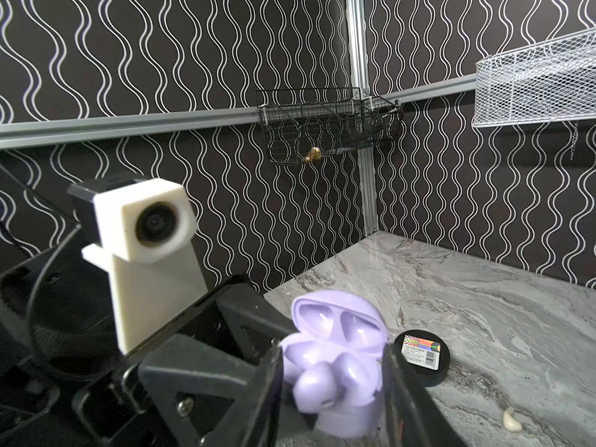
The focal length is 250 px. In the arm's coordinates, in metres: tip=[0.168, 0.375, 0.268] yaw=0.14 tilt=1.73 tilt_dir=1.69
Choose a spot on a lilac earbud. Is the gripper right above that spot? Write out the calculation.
Lilac earbud: at (317, 384)
Going straight down, the gripper lands at: (336, 360)
Offset right in the picture ≈ -0.006 m
Offset up in the picture ≈ -0.009 m
Picture right, in the arm's axes = (cos(yaw), sin(yaw)) = (cos(0.14), sin(0.14)) = (0.990, 0.140)
Picture up, in the arm's axes = (-sin(yaw), cos(yaw)) = (-0.140, 0.990)
Move = offset right × picture right + offset up × picture up = -0.006 × (0.990, 0.140) + (-0.009) × (-0.140, 0.990) = (-0.005, -0.010) m
Goal = tip + move = (0.168, 0.375) + (-0.005, -0.010) = (0.163, 0.365) m
Distance to move = √((-0.005)² + (-0.010)²) = 0.011 m
Lined up (within 0.02 m)? 0.011 < 0.02, so yes
